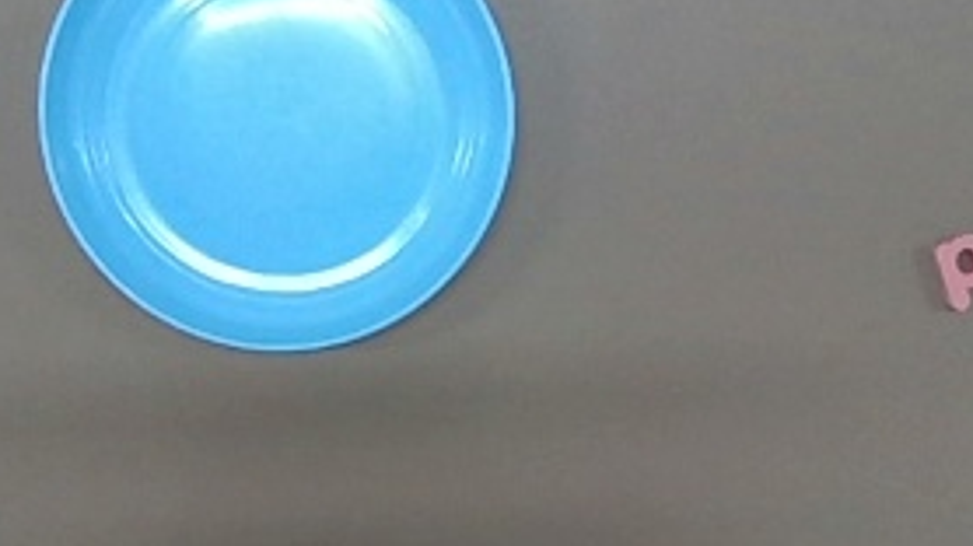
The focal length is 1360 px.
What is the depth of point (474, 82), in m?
0.575
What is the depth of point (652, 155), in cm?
59.9
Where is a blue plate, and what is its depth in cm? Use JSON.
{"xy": [278, 99], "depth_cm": 58.3}
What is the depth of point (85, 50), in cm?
56.6
